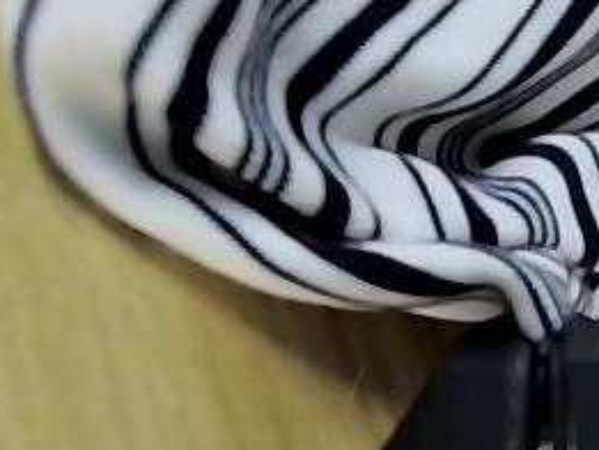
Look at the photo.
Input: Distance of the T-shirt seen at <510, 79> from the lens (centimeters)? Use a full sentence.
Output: The estimated depth of the T-shirt seen at <510, 79> from the camera is 9.5cm.
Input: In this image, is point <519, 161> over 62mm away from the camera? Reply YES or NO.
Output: YES
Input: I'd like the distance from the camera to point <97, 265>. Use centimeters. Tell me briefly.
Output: From the lens, point <97, 265> is about 9.6cm away.
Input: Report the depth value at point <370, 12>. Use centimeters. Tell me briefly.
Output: In camera coordinates, point <370, 12> has a depth of 9.2cm.
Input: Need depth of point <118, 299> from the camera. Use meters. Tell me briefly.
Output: Point <118, 299> is at a depth of 0.095m.
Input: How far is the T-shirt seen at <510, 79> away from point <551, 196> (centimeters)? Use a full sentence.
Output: In the real scene, the T-shirt seen at <510, 79> and point <551, 196> are separated by 1.8cm, point to point.
